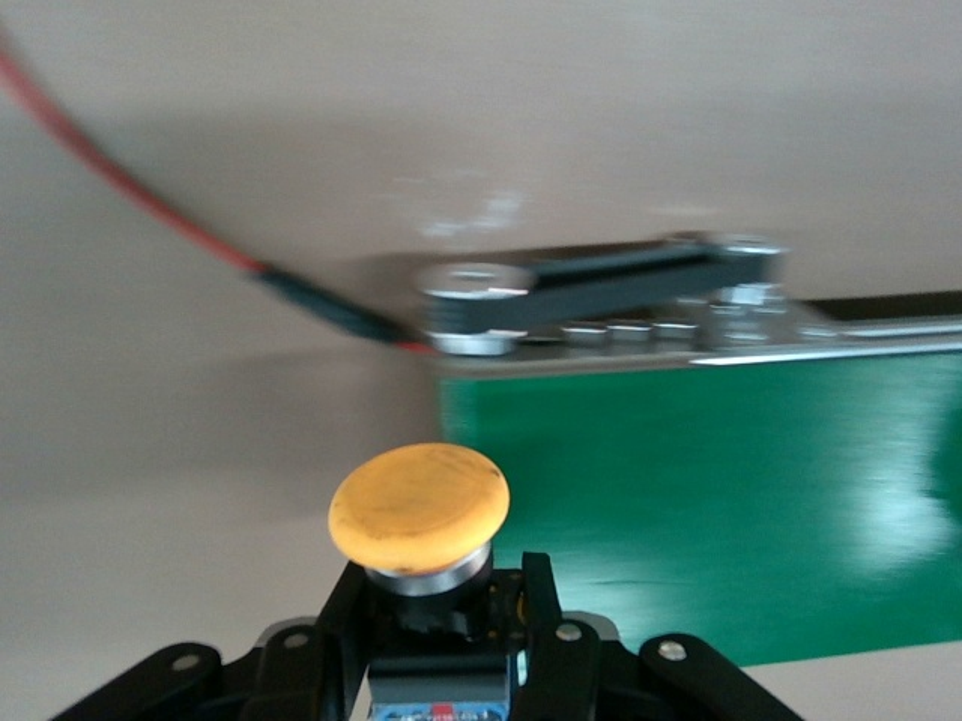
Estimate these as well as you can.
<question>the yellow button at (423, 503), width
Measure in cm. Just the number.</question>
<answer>4</answer>
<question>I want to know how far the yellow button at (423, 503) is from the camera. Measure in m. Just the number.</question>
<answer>0.12</answer>
